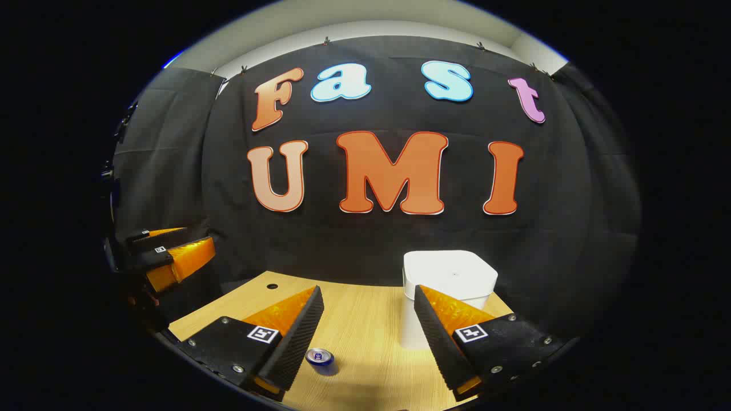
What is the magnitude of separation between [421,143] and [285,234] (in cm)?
64.7

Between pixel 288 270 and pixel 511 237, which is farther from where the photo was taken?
pixel 288 270

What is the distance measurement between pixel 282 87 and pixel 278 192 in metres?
0.533

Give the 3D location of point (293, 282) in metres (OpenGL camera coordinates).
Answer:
(-0.337, -0.376, -0.730)

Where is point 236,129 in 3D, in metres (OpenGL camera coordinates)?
(-0.601, 0.421, -0.606)

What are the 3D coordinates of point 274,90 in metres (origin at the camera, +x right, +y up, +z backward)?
(-0.402, 0.595, -0.558)

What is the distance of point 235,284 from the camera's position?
648 millimetres

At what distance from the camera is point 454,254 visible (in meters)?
0.474

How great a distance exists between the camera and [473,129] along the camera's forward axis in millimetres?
501

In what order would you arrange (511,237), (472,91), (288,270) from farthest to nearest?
(288,270), (511,237), (472,91)

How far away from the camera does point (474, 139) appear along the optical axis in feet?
1.672

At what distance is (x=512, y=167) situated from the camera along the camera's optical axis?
50.6cm

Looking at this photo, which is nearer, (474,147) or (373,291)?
(474,147)

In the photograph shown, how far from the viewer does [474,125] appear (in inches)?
19.55

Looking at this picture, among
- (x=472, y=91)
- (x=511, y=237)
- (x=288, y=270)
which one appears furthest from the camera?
(x=288, y=270)

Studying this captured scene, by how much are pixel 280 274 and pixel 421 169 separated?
32.61 inches

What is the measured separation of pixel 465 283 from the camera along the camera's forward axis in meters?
0.298

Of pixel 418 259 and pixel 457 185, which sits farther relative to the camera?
pixel 457 185

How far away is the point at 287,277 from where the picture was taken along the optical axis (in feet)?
2.518

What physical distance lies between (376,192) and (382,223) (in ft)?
0.413

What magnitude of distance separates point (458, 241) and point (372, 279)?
392 mm

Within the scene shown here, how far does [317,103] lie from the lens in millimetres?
554

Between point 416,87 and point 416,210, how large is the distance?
1.668 ft
